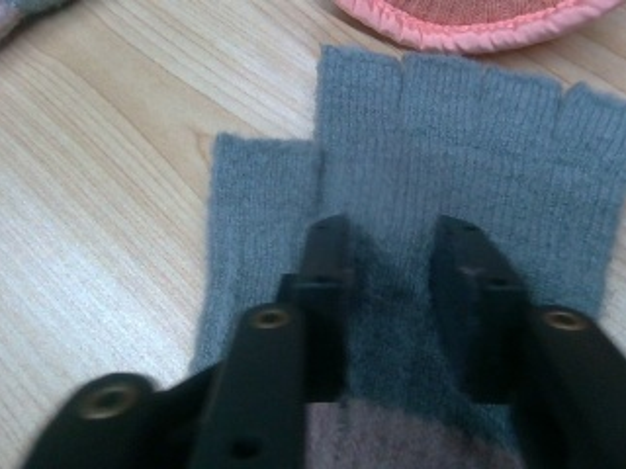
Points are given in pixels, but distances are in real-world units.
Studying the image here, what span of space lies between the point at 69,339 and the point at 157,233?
1.40 inches

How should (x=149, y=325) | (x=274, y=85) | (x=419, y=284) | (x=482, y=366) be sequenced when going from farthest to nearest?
(x=274, y=85)
(x=149, y=325)
(x=419, y=284)
(x=482, y=366)

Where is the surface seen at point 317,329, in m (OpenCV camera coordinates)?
(0.001, 0.016, 0.071)

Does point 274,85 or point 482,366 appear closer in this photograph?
point 482,366

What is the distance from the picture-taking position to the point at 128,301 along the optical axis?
0.395 feet

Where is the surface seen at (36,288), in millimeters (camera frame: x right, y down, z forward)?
(-76, 15, 124)

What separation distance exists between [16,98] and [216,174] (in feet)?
0.253

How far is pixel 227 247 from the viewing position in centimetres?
10.2

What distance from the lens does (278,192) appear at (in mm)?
102

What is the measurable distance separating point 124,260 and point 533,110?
11.6cm

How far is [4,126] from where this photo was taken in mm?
144

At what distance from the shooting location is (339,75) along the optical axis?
11.2cm

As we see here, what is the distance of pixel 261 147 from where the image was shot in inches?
4.36

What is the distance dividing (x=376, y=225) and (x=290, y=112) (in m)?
0.056

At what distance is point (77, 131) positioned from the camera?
0.460ft

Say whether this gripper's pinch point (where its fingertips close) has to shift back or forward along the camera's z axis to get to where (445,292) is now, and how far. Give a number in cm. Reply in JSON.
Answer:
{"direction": "back", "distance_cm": 2.9}

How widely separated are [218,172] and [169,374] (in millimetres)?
56

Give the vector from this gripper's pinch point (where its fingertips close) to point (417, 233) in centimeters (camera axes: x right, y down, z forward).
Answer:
(0.6, -0.7, -1.5)

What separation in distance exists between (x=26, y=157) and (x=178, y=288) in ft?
0.221

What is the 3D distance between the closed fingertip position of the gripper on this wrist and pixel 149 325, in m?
0.065

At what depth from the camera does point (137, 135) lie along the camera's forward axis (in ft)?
0.451

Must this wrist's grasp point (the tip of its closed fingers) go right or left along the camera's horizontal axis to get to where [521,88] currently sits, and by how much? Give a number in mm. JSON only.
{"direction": "right", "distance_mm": 34}

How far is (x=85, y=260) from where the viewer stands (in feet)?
0.412

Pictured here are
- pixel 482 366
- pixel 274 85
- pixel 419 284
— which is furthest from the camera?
pixel 274 85

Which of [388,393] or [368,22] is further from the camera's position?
[368,22]

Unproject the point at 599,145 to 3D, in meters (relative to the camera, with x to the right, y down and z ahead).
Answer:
(0.069, -0.022, 0.096)
